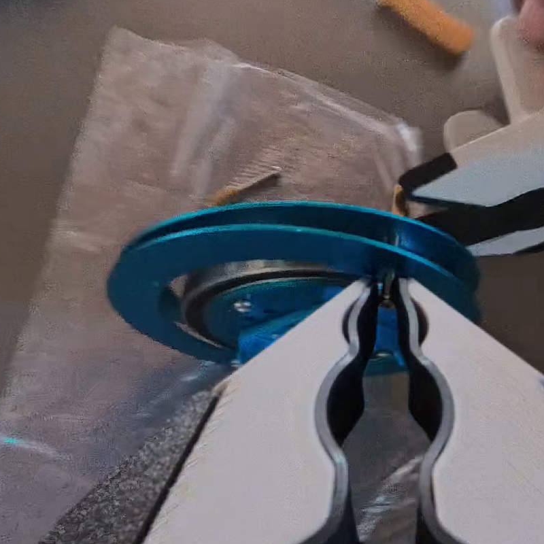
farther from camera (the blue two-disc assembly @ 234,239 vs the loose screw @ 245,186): the loose screw
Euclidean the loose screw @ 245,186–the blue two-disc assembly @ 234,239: 14.8 cm
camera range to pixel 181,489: 7.8 cm
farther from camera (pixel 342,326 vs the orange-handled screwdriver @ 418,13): the orange-handled screwdriver @ 418,13
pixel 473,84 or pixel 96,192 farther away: pixel 473,84
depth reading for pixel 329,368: 9.8 cm
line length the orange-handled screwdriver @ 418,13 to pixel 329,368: 34.7 cm
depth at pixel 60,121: 28.9 cm
